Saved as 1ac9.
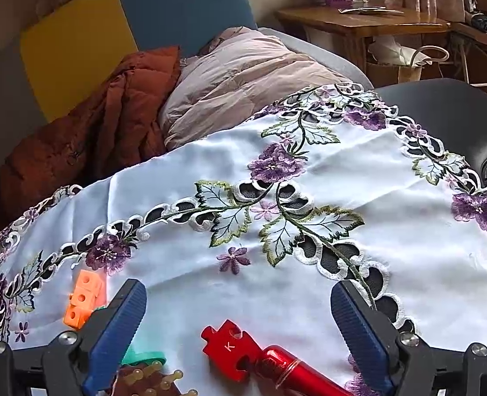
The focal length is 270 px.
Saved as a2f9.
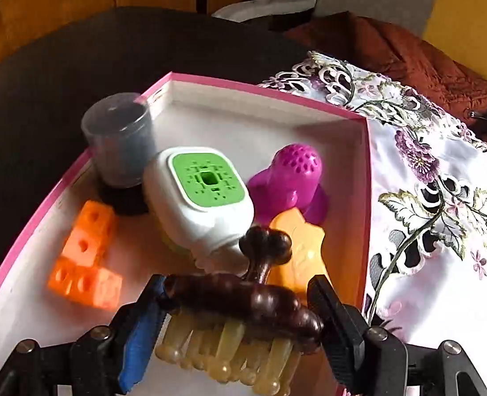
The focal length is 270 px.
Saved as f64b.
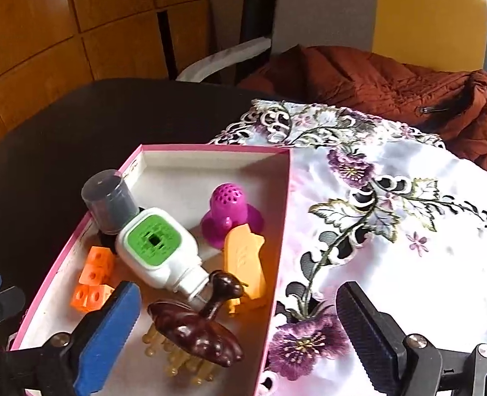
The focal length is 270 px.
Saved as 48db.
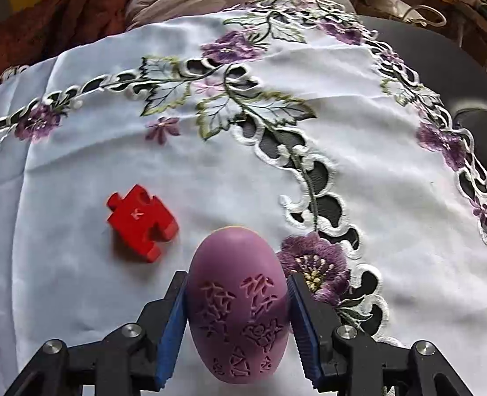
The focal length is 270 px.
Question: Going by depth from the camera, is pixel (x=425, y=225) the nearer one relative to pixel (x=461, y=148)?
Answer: yes

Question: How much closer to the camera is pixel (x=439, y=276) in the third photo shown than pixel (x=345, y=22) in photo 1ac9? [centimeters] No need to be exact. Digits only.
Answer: 45

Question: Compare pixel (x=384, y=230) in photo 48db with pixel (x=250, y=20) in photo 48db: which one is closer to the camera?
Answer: pixel (x=384, y=230) in photo 48db

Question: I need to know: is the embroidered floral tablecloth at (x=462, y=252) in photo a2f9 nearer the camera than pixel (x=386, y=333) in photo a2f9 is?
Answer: no

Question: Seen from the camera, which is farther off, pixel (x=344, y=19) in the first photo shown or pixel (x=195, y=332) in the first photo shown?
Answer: pixel (x=344, y=19) in the first photo shown

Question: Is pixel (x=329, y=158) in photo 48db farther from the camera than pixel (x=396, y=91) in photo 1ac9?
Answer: no

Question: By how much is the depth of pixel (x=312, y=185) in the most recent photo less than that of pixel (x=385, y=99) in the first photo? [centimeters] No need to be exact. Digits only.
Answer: 17

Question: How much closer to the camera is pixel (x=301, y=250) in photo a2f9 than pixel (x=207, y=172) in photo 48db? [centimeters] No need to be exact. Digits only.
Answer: 5

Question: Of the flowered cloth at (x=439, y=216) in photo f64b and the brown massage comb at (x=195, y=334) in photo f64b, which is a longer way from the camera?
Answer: flowered cloth

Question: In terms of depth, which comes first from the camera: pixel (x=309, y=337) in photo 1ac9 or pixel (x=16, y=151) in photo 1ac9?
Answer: pixel (x=309, y=337) in photo 1ac9

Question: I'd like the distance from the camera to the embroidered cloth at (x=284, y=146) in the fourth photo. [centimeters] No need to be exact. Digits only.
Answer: 19

